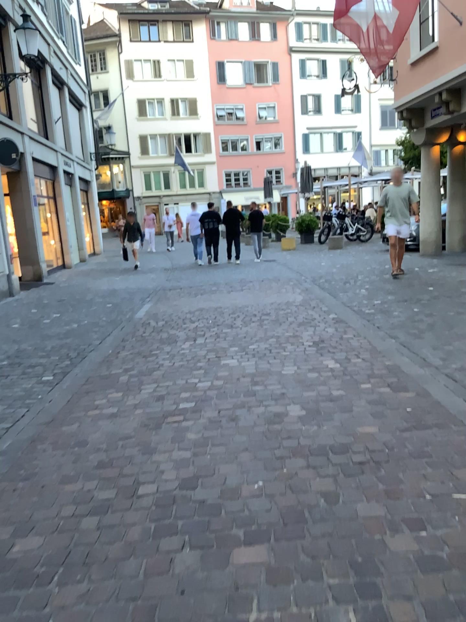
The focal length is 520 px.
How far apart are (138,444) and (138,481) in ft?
1.45

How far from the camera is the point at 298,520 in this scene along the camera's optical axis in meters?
2.08

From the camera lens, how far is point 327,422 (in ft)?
9.88

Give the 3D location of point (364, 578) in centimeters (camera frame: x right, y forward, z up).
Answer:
(44, 172, -91)

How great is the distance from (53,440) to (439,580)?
91.8 inches

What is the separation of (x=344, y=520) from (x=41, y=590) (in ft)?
3.76

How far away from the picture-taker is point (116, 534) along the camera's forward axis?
82.6 inches

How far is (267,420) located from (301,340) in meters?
1.89

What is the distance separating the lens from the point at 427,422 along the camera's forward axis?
2941 millimetres

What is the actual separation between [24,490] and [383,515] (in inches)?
68.0

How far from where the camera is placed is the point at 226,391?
12.1 feet

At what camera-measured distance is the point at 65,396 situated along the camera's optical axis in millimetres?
3992

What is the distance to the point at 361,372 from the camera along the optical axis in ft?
12.8

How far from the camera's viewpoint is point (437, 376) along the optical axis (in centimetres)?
376

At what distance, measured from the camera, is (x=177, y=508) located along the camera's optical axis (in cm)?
225

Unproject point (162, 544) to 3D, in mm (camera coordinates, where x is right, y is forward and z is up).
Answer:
(-268, 2002, -928)

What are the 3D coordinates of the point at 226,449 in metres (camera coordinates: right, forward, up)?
(-0.03, 2.78, -0.78)
